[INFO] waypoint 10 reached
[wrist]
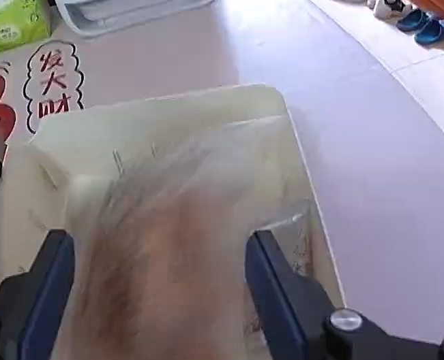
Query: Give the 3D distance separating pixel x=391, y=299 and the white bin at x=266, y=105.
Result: 198 millimeters
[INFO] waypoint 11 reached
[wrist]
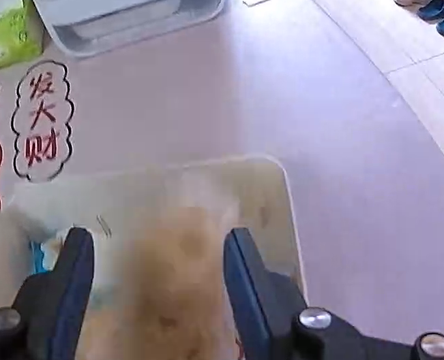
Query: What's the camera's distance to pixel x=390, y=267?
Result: 335 millimeters
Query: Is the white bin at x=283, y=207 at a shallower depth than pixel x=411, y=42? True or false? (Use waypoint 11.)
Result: True
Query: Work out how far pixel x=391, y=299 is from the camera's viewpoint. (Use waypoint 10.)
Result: 315 millimeters
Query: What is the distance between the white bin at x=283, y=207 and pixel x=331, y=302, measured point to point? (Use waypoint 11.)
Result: 98 millimeters
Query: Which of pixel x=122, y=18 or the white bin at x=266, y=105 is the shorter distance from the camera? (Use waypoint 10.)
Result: The white bin at x=266, y=105
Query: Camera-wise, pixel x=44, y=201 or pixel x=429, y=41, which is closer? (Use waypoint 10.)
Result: Pixel x=44, y=201
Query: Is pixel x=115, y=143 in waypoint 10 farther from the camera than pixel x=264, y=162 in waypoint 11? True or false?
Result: True
